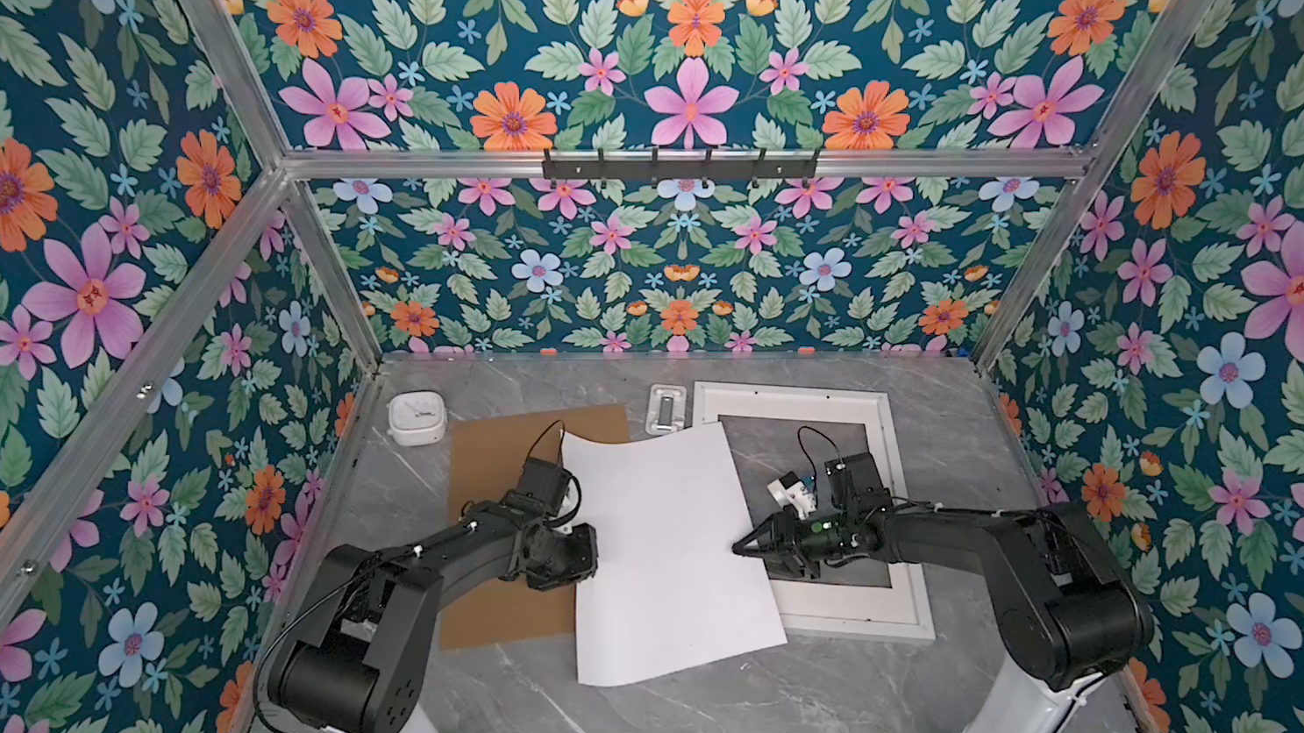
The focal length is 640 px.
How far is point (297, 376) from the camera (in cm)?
103.4
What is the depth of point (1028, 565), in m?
0.517
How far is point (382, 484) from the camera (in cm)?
105.1
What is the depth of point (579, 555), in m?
0.834
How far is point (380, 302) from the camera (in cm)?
116.3
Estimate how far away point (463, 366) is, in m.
1.212
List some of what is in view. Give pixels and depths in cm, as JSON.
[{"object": "white round device", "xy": [414, 417], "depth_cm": 109.4}]
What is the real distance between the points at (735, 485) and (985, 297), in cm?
59.8
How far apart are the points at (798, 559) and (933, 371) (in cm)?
56.5
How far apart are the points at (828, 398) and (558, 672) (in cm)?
63.7
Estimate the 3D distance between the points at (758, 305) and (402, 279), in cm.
63.4
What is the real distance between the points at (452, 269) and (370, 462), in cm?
35.7
